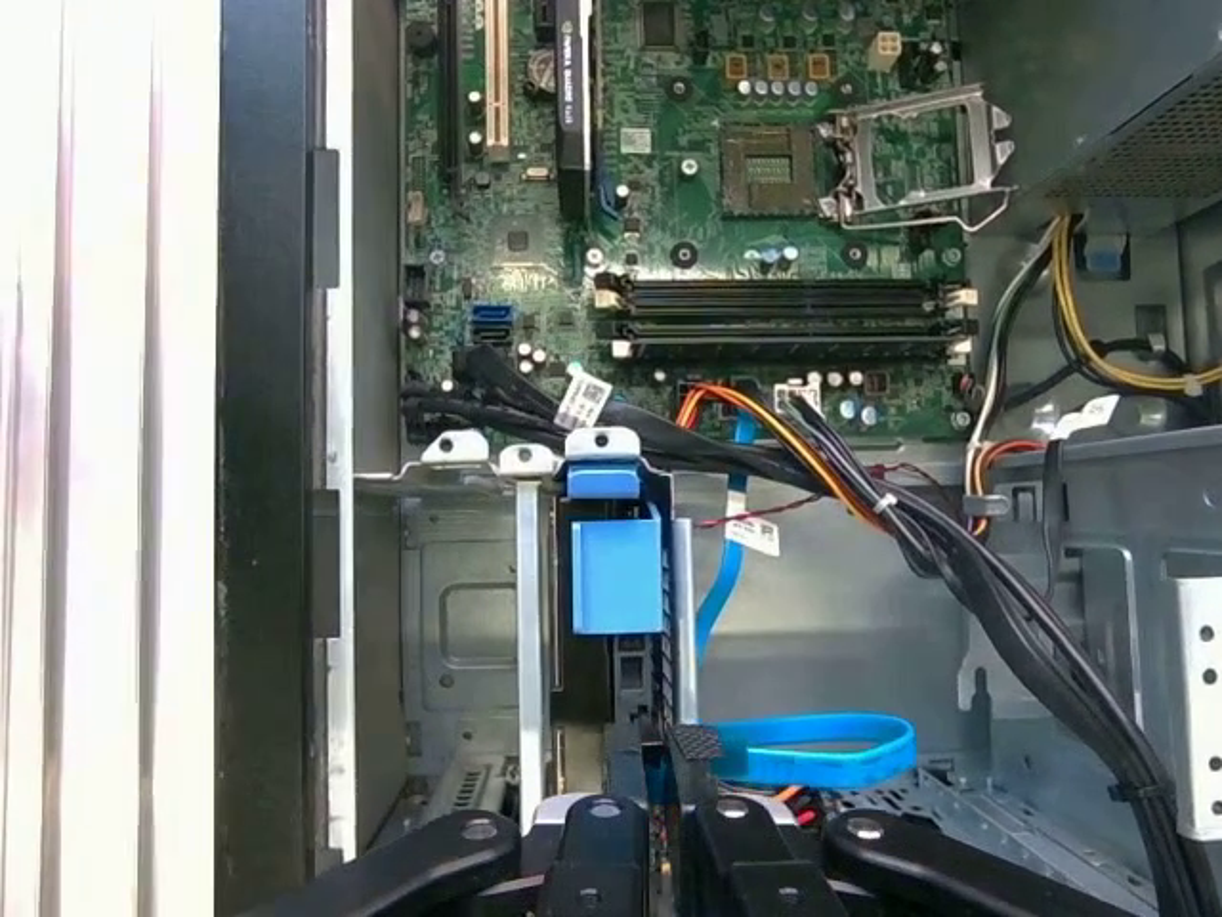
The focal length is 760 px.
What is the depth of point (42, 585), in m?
0.323
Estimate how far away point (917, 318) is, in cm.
32.1
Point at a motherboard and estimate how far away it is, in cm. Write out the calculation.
Location: (621, 170)
Endpoints: (403, 222), (953, 222)
Span in the image = 953 - 403 = 550 px
Physical span ≈ 23.5 cm
Depth = focal length · physical span / span in the image = 760 · 23.5 / 550 = 32.5 cm
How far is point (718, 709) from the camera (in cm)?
33.2
